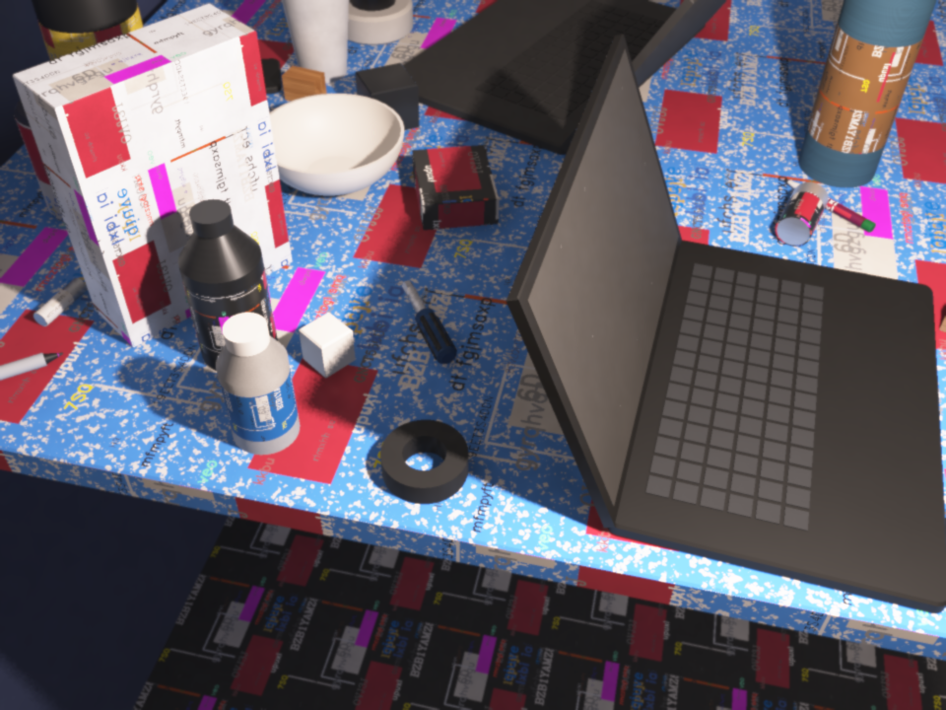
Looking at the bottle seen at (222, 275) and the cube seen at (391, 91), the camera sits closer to the bottle.
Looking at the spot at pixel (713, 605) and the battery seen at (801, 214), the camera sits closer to the spot at pixel (713, 605).
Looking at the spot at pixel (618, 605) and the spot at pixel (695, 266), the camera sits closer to the spot at pixel (695, 266).
